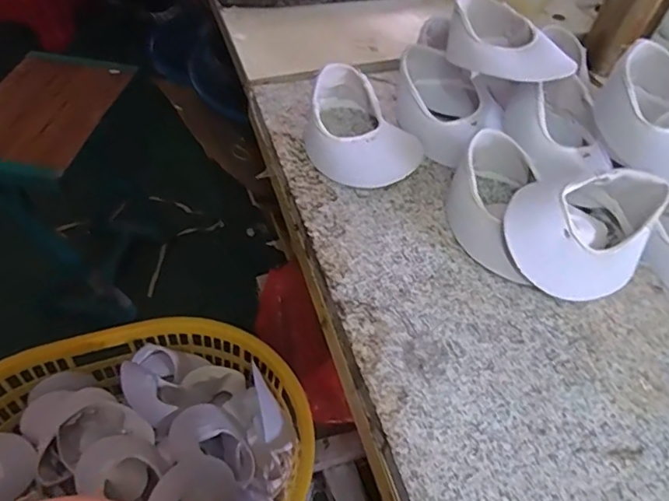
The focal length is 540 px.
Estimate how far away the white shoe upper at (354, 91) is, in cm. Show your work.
Endpoints: (322, 69), (409, 175)
Real size ≈ 14.4 cm
Apparent size = √((409 − 322)² + (175 − 69)²) = 137 px
Depth = focal length × real size / apparent size = 540 × 14.4 / 137 = 56.8 cm
